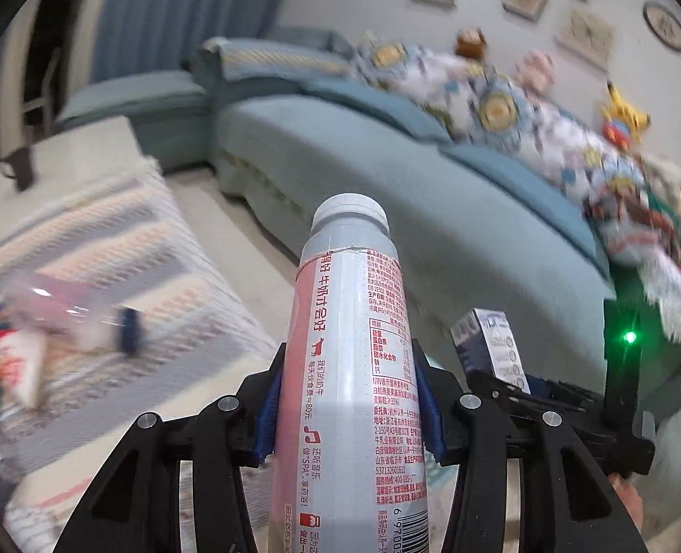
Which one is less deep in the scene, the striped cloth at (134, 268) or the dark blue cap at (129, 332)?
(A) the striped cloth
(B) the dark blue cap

B

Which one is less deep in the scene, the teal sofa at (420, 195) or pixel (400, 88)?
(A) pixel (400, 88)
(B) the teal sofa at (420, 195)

B

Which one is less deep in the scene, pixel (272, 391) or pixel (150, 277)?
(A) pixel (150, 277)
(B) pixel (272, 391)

B

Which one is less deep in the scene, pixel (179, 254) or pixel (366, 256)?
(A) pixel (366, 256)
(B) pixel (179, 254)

A

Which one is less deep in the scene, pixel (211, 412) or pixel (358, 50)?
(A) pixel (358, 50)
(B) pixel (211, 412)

B

